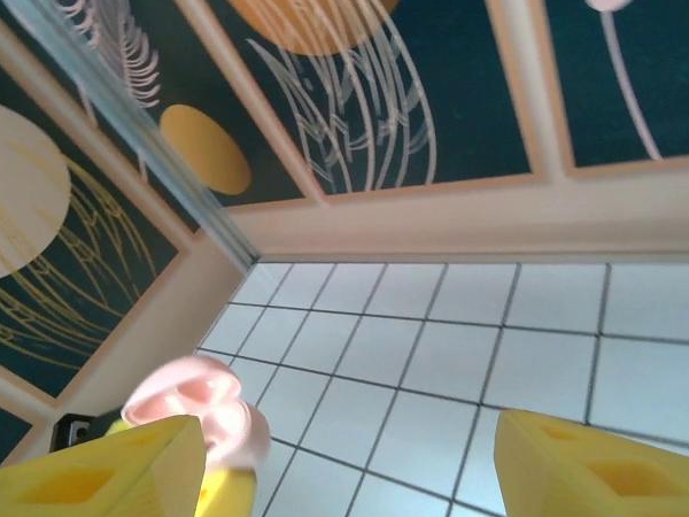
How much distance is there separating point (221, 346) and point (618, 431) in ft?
1.881

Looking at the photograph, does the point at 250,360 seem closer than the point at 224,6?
No

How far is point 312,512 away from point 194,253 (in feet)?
1.769

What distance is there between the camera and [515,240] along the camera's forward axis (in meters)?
0.598

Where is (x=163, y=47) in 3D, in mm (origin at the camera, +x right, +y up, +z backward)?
(-247, 288, -618)

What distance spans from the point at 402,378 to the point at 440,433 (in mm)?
87

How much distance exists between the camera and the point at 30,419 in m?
0.641

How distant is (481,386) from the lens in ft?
1.596

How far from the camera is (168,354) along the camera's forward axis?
0.805 meters

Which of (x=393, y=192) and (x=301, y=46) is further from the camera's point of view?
(x=393, y=192)

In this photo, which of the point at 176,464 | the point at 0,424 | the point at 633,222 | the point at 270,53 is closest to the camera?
the point at 176,464

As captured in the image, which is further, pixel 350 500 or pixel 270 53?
pixel 270 53

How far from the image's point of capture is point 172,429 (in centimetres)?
8.0

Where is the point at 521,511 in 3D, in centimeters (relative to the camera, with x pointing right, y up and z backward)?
(3.2, -4.6, -8.0)

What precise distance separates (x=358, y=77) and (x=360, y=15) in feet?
0.229

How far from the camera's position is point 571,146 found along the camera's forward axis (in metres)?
0.472

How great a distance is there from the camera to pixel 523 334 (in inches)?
19.96

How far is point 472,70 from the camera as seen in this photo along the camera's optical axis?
45.8 centimetres

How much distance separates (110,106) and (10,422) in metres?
0.497

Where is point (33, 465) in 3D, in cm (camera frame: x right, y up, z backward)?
(-4.8, -3.2, -6.8)

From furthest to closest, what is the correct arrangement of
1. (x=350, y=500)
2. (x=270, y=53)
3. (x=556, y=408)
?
(x=270, y=53)
(x=350, y=500)
(x=556, y=408)

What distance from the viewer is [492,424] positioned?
452mm

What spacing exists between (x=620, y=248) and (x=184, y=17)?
595mm
